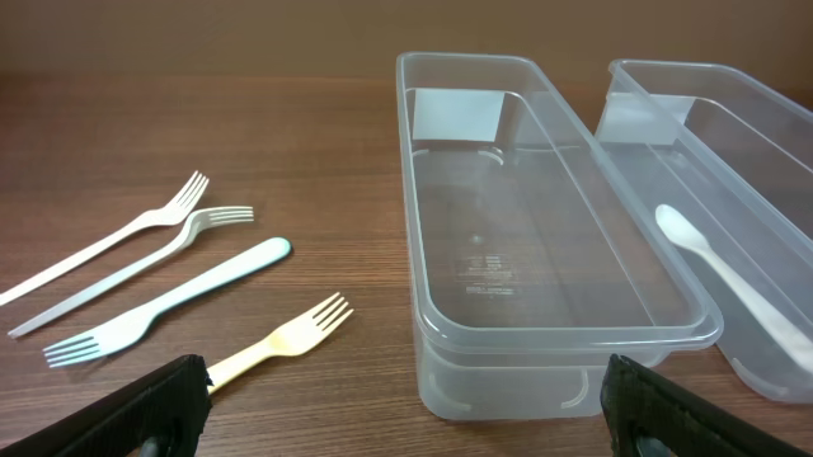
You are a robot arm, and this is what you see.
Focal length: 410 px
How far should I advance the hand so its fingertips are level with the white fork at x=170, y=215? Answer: 23.9 cm
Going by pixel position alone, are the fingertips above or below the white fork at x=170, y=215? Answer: below
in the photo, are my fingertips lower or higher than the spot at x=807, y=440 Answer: higher
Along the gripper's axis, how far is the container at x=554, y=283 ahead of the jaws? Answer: 19.3 cm
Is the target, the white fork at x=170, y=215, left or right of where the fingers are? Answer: left
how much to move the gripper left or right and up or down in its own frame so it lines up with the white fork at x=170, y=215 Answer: left by 19.7 cm, down by 6.6 cm
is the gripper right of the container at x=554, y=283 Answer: nope
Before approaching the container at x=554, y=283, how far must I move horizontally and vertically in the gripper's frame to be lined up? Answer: right by 11.1 cm, down by 10.3 cm
